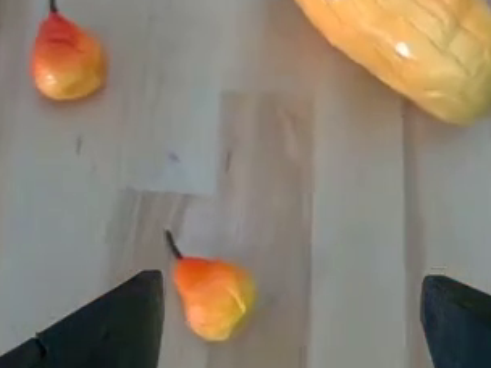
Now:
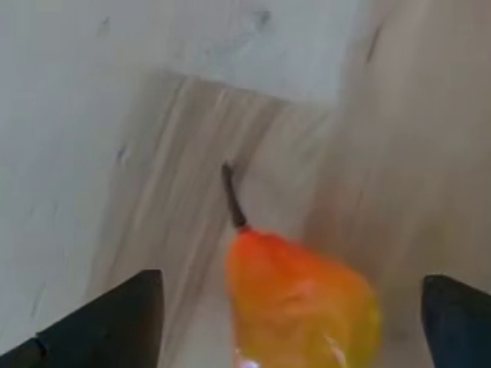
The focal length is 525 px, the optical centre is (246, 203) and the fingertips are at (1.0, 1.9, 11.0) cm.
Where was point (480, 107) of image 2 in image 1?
[285, 186]
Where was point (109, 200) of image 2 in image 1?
[107, 259]
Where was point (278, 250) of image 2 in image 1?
[201, 264]
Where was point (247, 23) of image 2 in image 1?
[166, 160]
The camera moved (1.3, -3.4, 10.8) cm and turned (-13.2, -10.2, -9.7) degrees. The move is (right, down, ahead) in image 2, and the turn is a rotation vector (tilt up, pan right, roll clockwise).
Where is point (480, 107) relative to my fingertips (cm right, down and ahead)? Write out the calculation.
In image 1: (285, 186)
Lens distortion: small
Without the rotation = (285, 186) rotated by (13.2, 10.2, 9.7) degrees = (397, 75)
Shift in x = 397 - 480 = -83 px
Pixels from centre = 397 - 246 = 151 px
Depth = (focal length · move right - pixels from centre · move ahead) / shift = (525 · 1.3 - 151 · 10.8) / (-83) = (682.5 - 1630.8) / (-83) = -948.3 / (-83) = 11.4 cm
Right of the camera = (x - centre x) · depth / focal length = (480 - 246) · 11.4 / 525 = 5.1 cm
Down from the camera = (y - centre y) · depth / focal length = (107 - 203) · 11.4 / 525 = -2.1 cm
From the fingertips = (right, down, depth) - fingertips = (5.1, -2.1, 11.4) - (1.0, 1.9, 11.0) = (4.1, -4.0, 0.4) cm
Between the fingers? no
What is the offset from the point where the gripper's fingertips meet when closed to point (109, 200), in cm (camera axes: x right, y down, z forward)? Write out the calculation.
In image 1: (107, 259)
Lens distortion: small
Without the rotation = (107, 259) rotated by (13.2, 10.2, 9.7) degrees = (206, 122)
Shift in x = 206 - 109 = 97 px
Pixels from centre = 206 - 246 = -40 px
Depth = (focal length · move right - pixels from centre · move ahead) / shift = (525 · 1.3 - (-40) · 10.8) / 97 = (682.5 - (-432)) / 97 = 1114.5 / 97 = 11.5 cm
Right of the camera = (x - centre x) · depth / focal length = (109 - 246) · 11.5 / 525 = -3.0 cm
Down from the camera = (y - centre y) · depth / focal length = (200 - 203) · 11.5 / 525 = -0.1 cm
From the fingertips = (right, down, depth) - fingertips = (-3.0, -0.1, 11.5) - (1.0, 1.9, 11.0) = (-4.0, -2.0, 0.5) cm
Between the fingers? maybe
